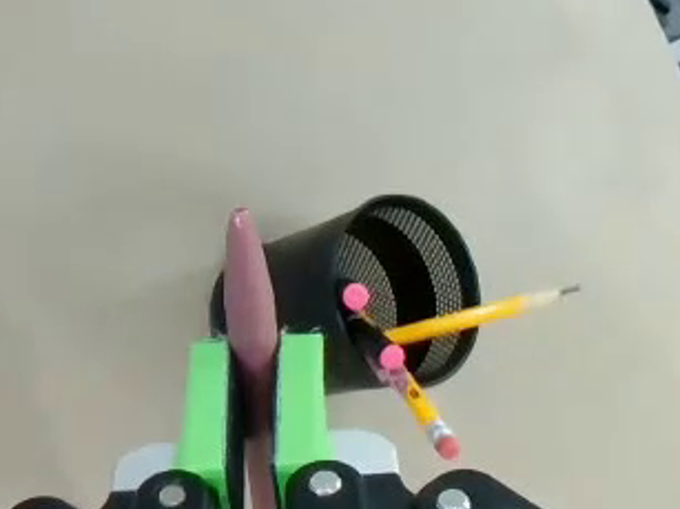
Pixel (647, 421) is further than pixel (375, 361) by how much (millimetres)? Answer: 298
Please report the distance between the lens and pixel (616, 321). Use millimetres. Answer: 592
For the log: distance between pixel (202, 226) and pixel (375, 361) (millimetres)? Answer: 138
